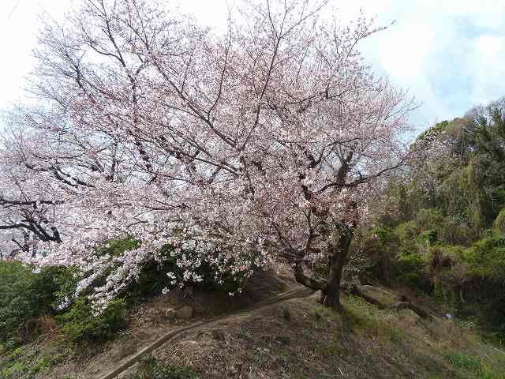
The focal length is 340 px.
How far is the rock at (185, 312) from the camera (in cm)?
510.9
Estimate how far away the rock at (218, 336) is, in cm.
443.0
